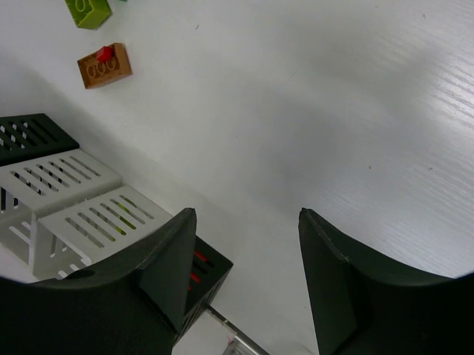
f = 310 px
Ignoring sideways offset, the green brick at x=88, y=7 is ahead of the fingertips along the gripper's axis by 23.8 centimeters.
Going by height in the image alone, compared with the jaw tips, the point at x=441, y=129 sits higher.
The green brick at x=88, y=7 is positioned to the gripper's left.
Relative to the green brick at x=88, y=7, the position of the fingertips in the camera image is lower.
